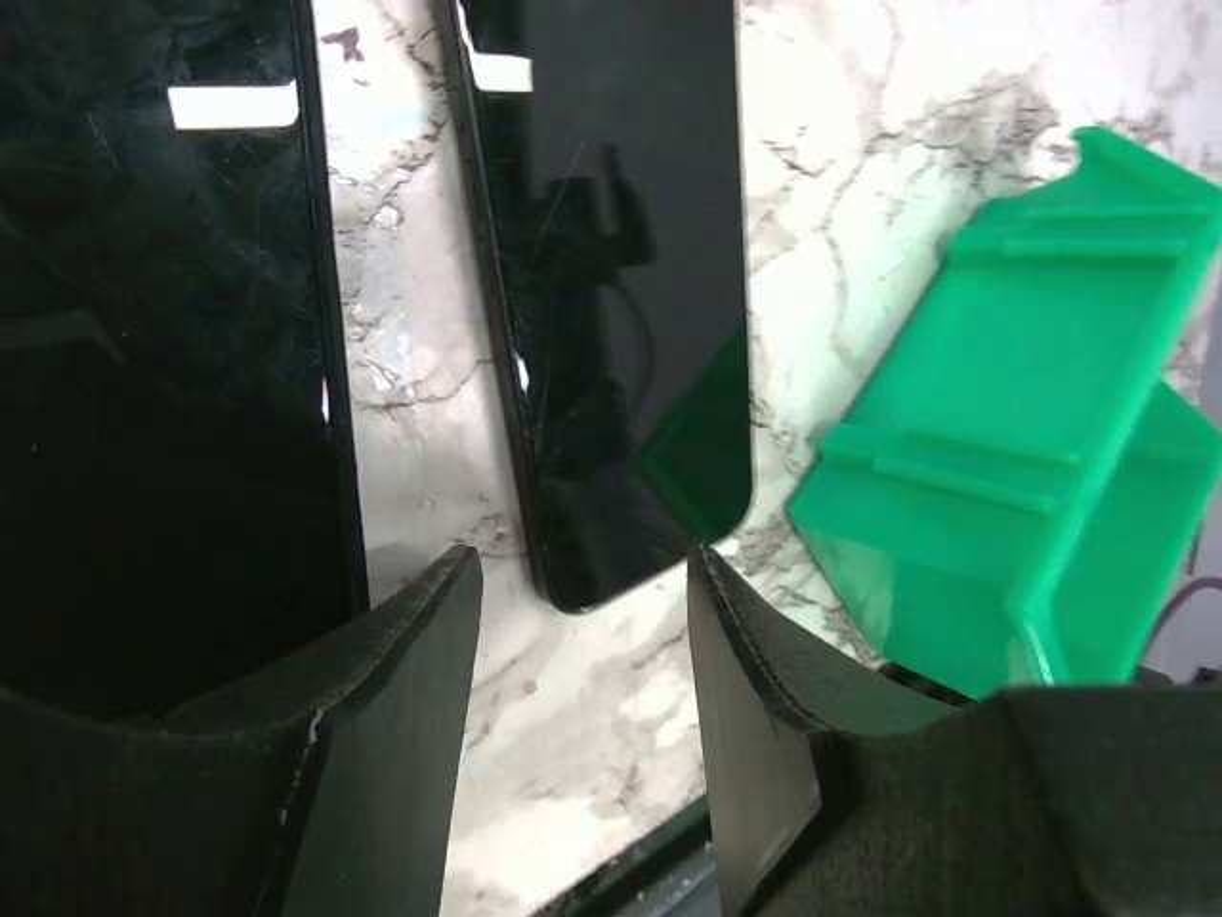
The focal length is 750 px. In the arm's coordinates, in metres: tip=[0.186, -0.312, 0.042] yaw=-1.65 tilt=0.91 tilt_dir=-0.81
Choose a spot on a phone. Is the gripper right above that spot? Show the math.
Phone: at (596, 106)
Going straight down, the gripper lands at: (506, 528)
Error right in the image: about 0.019 m
Error up in the image: about 0.089 m
Image right, in the arm's axes = (cos(yaw), sin(yaw)) = (cos(-1.65), sin(-1.65)) = (-0.079, -0.997)
Image up, in the arm's axes = (-sin(yaw), cos(yaw)) = (0.997, -0.079)
Move = error right * image right + error up * image up = 0.019 * (-0.079, -0.997) + 0.089 * (0.997, -0.079) = (0.087, -0.026) m
Target = tip + move = (0.186, -0.312) + (0.087, -0.026) = (0.273, -0.338) m
Distance to move = sqrt(0.087^2 + (-0.026)^2) = 0.091 m
Lined up (within 0.02 m)? 0.091 >= 0.02, so no
